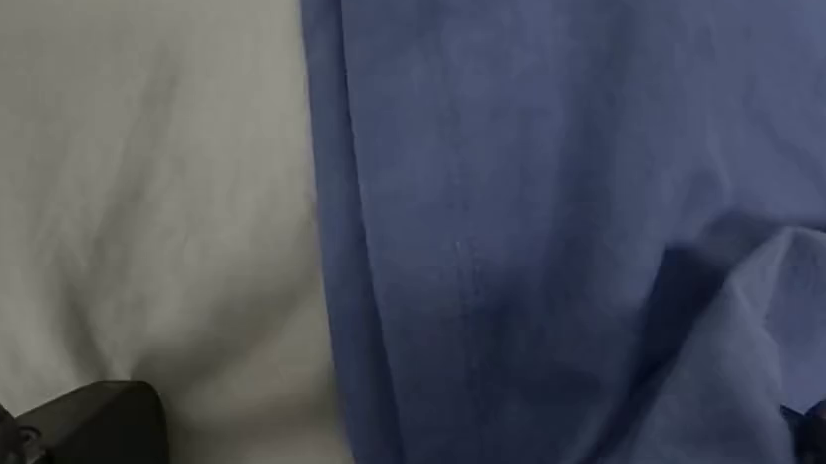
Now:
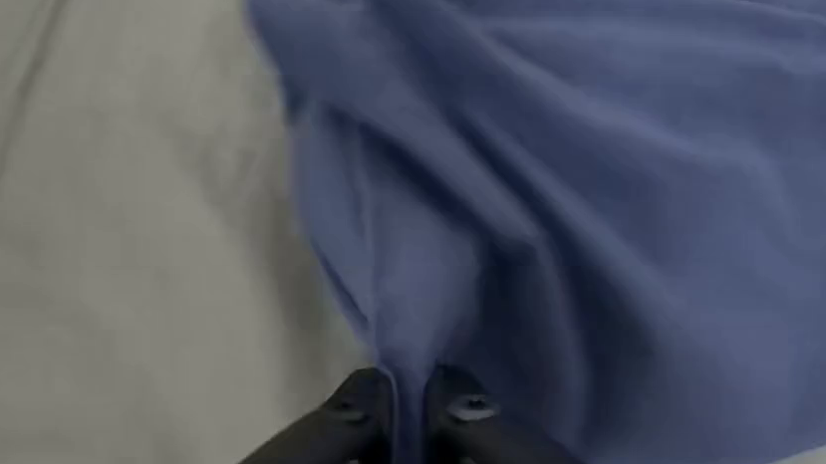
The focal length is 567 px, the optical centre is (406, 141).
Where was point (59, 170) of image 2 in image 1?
out of view
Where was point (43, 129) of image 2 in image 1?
out of view
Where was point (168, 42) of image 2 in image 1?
out of view
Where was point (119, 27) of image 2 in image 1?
out of view
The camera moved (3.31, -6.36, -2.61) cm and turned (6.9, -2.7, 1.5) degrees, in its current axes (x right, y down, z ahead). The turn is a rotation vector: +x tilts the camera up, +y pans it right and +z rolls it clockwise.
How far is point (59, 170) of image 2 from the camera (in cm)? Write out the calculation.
In image 1: out of view, so can't triangulate
Depth by eye ≈ 15.8 cm
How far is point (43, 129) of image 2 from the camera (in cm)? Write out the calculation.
In image 1: out of view, so can't triangulate
Depth by eye ≈ 16.4 cm
